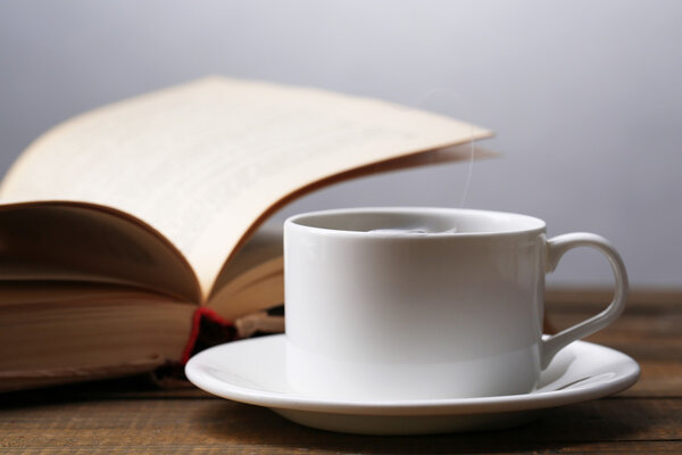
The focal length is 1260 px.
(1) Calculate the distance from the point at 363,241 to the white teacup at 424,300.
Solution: Straight line: 26 mm.
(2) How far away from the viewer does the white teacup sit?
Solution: Roughly 388 mm from the viewpoint.
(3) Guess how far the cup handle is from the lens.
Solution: I'd say 427 mm.
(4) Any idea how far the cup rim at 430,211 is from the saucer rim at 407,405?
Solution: roughly 111 mm
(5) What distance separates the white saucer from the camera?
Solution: I'd say 378 mm.
